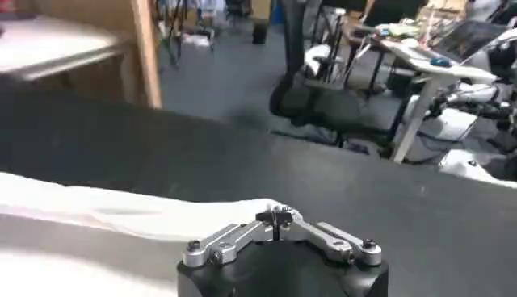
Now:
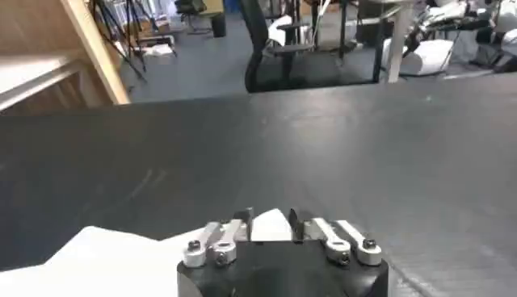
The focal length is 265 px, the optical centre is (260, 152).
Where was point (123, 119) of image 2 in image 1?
[159, 124]
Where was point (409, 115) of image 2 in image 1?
[399, 200]
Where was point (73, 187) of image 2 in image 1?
[107, 180]
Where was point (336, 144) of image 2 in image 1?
[331, 209]
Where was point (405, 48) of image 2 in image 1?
[428, 112]
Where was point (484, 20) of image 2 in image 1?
[505, 114]
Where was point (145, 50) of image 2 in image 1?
[185, 36]
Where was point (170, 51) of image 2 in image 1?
[207, 44]
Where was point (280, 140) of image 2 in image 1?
[286, 190]
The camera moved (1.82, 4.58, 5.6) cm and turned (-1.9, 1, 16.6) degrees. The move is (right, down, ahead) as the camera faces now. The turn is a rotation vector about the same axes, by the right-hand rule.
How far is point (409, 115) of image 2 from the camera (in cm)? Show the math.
In image 1: (399, 200)
Lens distortion: small
Corrected for the turn = (399, 200) rotated by (1.9, -1, -16.6) degrees = (399, 150)
Shift in y = 150 - 115 = 35 px
Pixels from centre = 150 - 152 = -2 px
Depth = (focal length × move down - pixels from centre × move ahead) / shift = (265 × 4.58 - (-2) × 5.6) / 35 = (1213.7 - (-11.2)) / 35 = 1224.9 / 35 = 35.0 cm
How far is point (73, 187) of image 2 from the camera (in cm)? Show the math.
In image 1: (107, 180)
Lens distortion: small
Corrected for the turn = (107, 180) rotated by (1.9, -1, -16.6) degrees = (115, 215)
Shift in x = 115 - 73 = 42 px
Pixels from centre = 115 - 260 = -145 px
Depth = (focal length × move right - pixels from centre × move ahead) / shift = (265 × 1.82 - (-145) × 5.6) / 42 = (482.3 - (-812)) / 42 = 1294.3 / 42 = 30.8 cm
